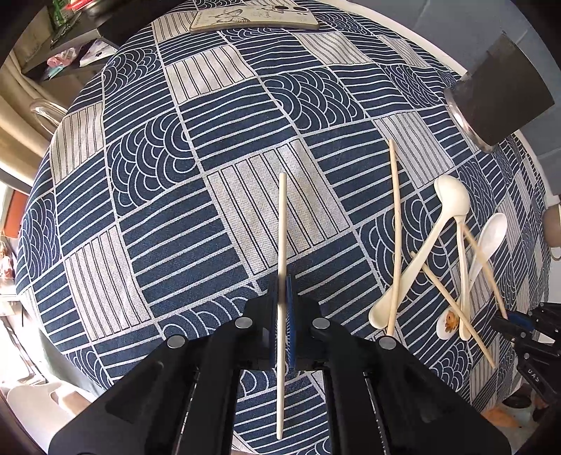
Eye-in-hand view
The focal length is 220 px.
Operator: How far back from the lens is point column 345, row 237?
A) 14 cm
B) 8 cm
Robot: A)
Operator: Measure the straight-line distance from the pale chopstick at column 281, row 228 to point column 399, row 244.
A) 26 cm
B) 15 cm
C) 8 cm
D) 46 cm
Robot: C)
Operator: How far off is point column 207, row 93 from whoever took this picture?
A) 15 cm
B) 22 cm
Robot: A)
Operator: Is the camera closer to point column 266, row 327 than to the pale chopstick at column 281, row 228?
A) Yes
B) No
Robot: A)
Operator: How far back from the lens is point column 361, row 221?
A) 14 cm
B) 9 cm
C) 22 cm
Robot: A)
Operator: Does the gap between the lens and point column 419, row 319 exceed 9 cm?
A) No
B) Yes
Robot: B)
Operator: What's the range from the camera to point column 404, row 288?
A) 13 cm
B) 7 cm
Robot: A)
